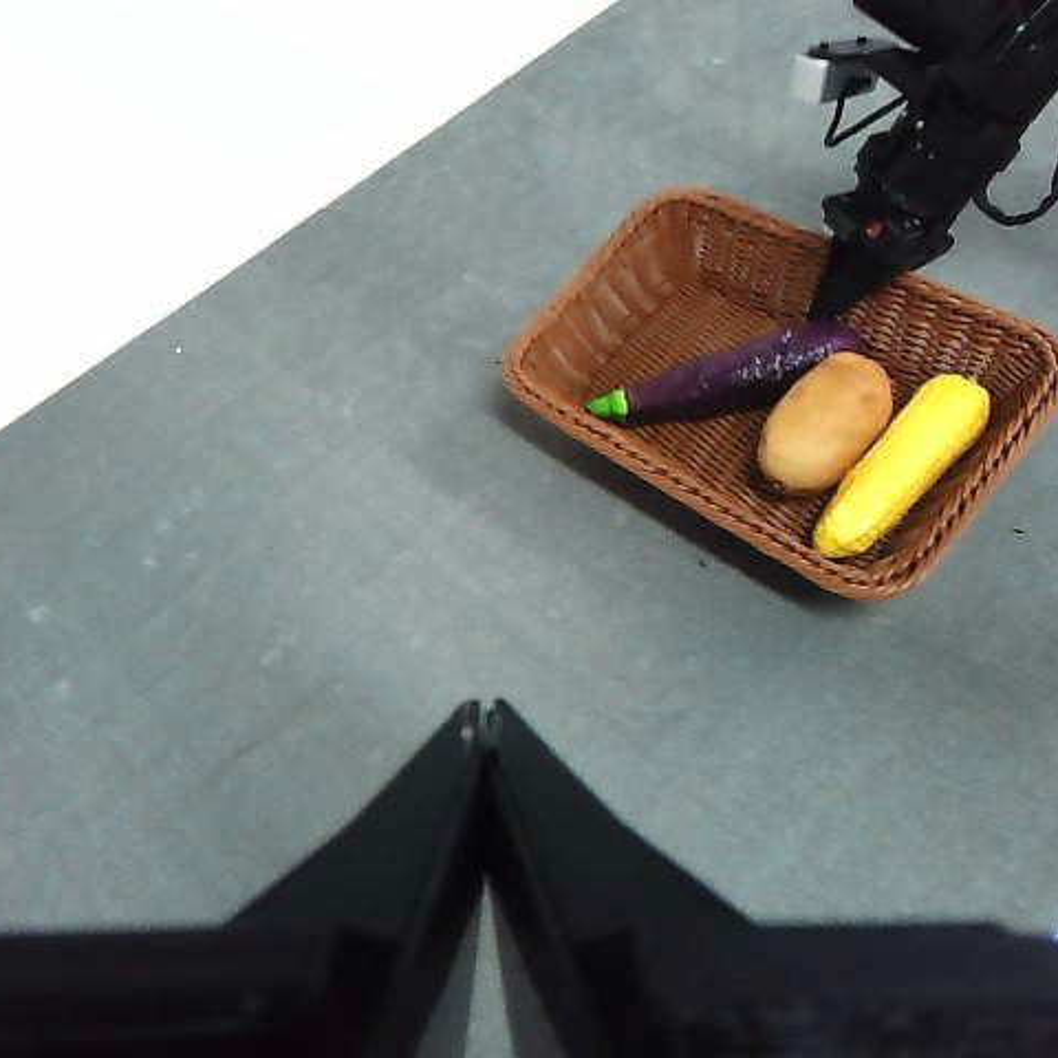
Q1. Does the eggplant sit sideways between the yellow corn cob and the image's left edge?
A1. yes

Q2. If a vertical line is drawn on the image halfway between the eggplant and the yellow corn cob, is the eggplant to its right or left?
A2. left

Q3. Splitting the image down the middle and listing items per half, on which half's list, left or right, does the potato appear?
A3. right

